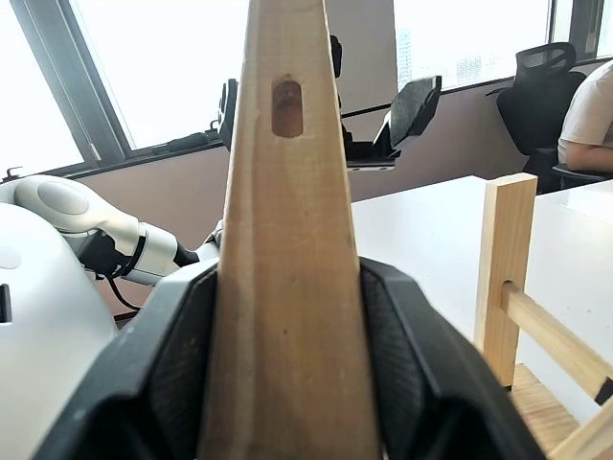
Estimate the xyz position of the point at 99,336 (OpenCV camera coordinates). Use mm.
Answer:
(-151, 68, 222)

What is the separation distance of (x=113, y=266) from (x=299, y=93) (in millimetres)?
302

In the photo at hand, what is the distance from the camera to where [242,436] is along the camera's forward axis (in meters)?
0.066

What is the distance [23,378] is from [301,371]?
0.587 feet

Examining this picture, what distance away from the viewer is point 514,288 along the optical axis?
0.842 ft

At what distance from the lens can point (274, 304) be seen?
7.8 cm

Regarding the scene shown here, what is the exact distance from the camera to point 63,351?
187mm

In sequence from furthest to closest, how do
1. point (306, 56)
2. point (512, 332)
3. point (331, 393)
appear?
point (512, 332) > point (306, 56) > point (331, 393)

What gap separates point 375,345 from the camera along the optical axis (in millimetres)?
72

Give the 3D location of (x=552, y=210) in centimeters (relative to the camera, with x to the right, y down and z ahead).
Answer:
(55.8, -8.1, 63.8)

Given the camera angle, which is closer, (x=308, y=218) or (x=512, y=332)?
(x=308, y=218)

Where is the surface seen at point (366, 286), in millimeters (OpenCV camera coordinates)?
(19, 11, 81)

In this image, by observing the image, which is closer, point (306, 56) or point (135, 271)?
point (306, 56)

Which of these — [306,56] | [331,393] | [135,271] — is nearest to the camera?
[331,393]

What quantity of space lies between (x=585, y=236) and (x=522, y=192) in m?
0.456

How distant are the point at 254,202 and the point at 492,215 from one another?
0.785 feet

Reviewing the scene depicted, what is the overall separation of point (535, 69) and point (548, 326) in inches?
61.76

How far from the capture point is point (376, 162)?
0.243 meters

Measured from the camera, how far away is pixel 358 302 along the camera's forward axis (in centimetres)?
7.8

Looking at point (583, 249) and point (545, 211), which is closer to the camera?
point (583, 249)

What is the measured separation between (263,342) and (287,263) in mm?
22

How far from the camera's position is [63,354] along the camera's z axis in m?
0.186

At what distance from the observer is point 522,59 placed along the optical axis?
1.247 m
